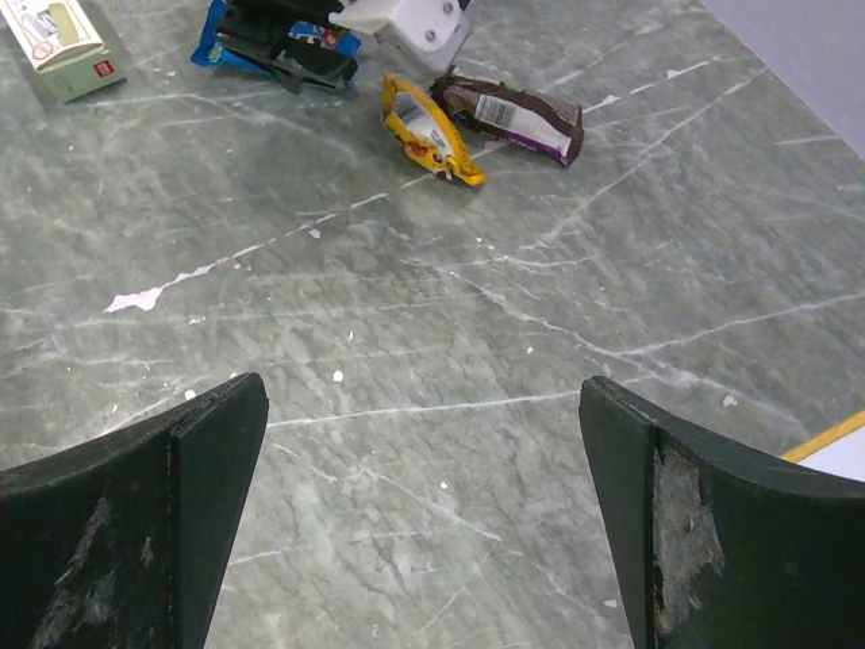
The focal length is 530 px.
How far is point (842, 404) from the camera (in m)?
0.366
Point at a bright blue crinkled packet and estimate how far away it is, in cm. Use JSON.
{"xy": [211, 54], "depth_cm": 43.8}
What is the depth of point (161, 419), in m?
0.104
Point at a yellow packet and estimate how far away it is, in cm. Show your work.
Pixel: (430, 141)
Opposite edges: (404, 151), (447, 118)
Apparent size = sqrt((447 - 404)**2 + (151 - 118)**2) = 54 px
Physical size ~ 4.0 cm
Distance = focal length * physical size / apparent size = 530 * 4.0 / 54 = 39.3 cm
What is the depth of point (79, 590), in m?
0.071
